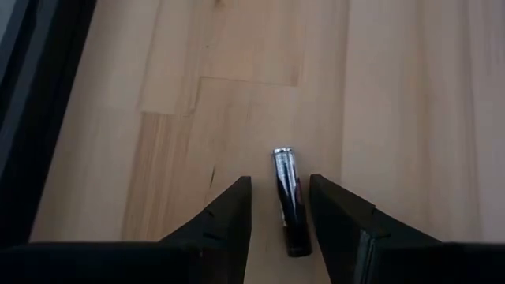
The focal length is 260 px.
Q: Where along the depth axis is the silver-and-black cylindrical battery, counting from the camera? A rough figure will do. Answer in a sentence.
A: It's 10 cm away.
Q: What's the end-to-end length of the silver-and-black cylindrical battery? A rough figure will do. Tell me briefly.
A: 4 cm, roughly.
